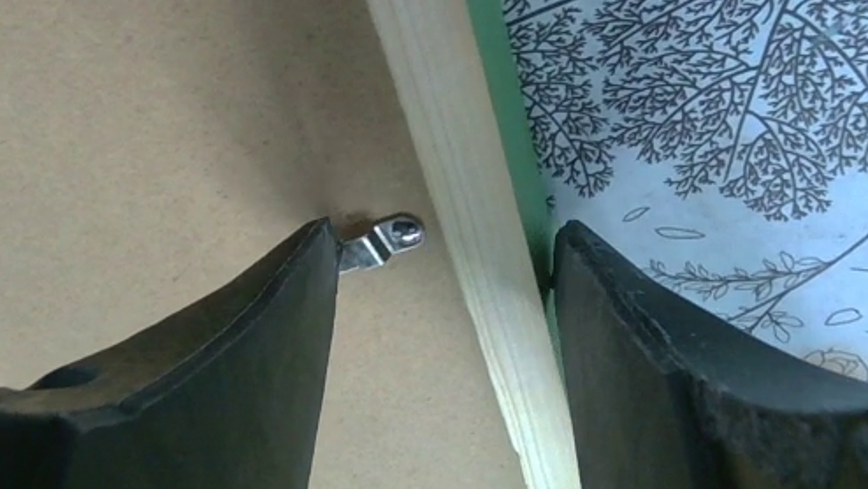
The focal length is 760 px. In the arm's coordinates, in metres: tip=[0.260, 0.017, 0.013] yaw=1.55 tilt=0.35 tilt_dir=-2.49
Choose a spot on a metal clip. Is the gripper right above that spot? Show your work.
Metal clip: pixel (394, 233)
Going straight down, the gripper lands at: (442, 237)
Gap right in the image ≈ -0.013 m
Gap up in the image ≈ -0.007 m
Image right, in the arm's axes = (cos(yaw), sin(yaw)) = (cos(1.55), sin(1.55)) = (0.021, 1.000)
Image up, in the arm's axes = (-sin(yaw), cos(yaw)) = (-1.000, 0.021)
Move = gap right × image right + gap up × image up = -0.013 × (0.021, 1.000) + (-0.007) × (-1.000, 0.021) = (0.007, -0.013) m
Target = tip + move = (0.260, 0.017) + (0.007, -0.013) = (0.267, 0.004) m
Length of the move = √(0.007² + (-0.013)²) = 0.015 m
Lined up (within 0.02 m)? 0.015 < 0.02, so yes
